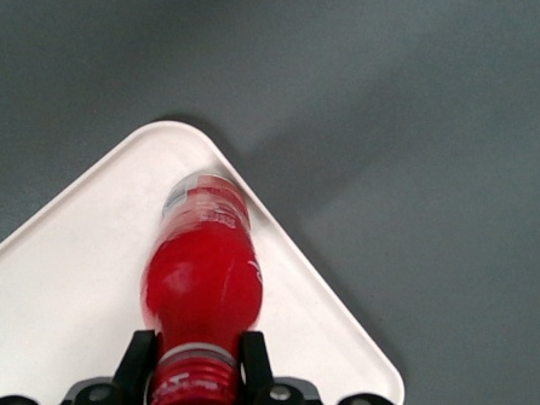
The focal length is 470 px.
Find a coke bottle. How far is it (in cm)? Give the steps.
Pixel: (201, 268)
Opposite edges: (147, 323), (254, 323)
Apparent span = 254 − 147 = 107 px
True span ≈ 3.8 cm
Distance from the camera = focal length × true span ÷ apparent span = 470 × 3.8 ÷ 107 = 16.7 cm
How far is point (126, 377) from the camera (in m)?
0.121
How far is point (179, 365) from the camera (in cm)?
12.5
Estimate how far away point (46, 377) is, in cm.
31.3
